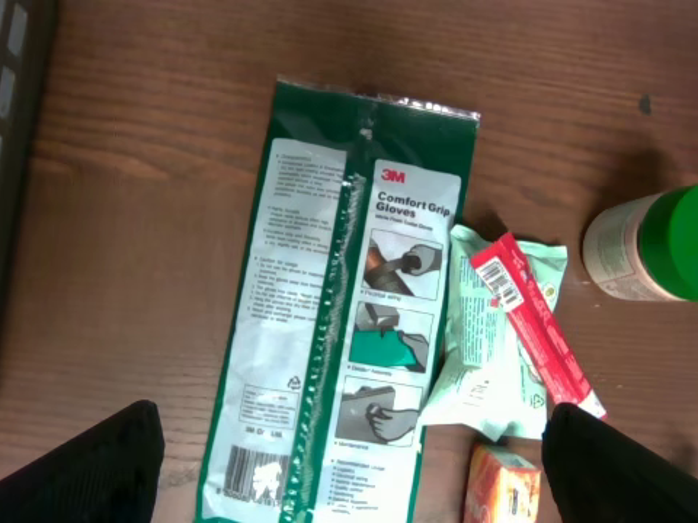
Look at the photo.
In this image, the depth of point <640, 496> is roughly 63 mm.
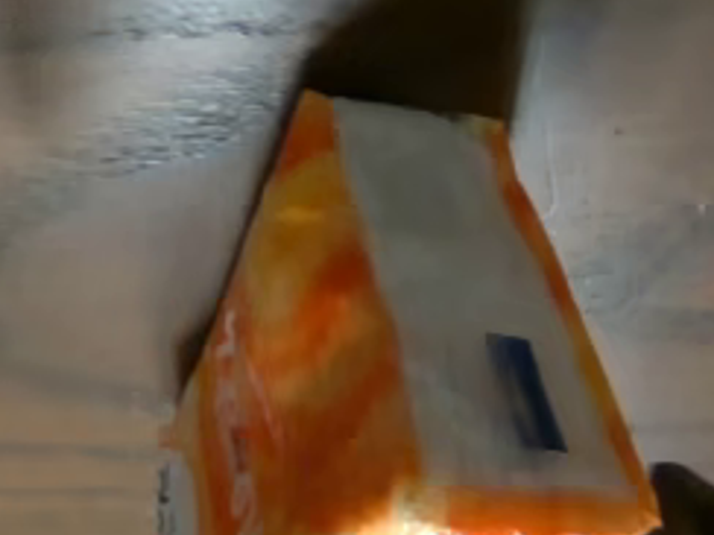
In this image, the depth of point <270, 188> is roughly 111 mm.
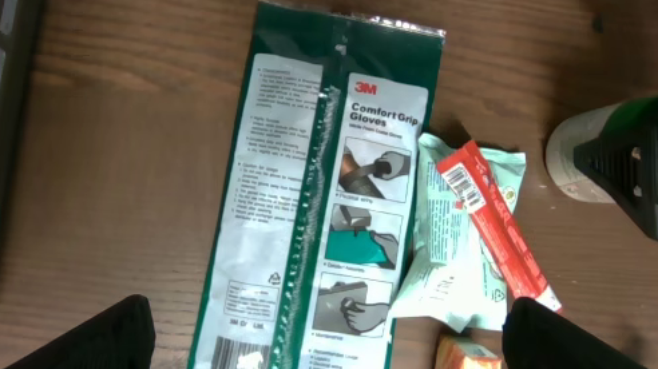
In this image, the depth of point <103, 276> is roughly 297 mm.
